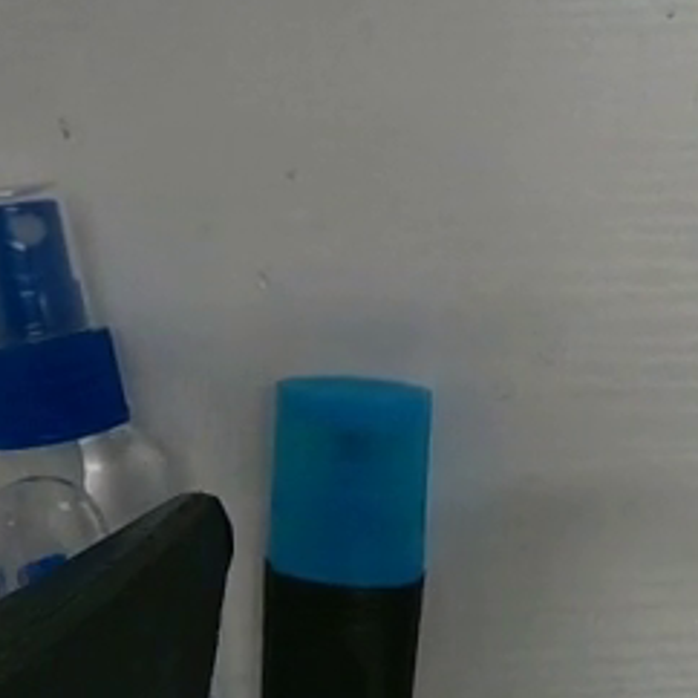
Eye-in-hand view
Q: What is the depth value of the blue cap located at (350,457) (mm)? Answer in JSON.
A: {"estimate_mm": 188}
Q: Determine whether the blue cap located at (350,457) is narrower than 62 mm. Answer in JSON.
A: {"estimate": true}
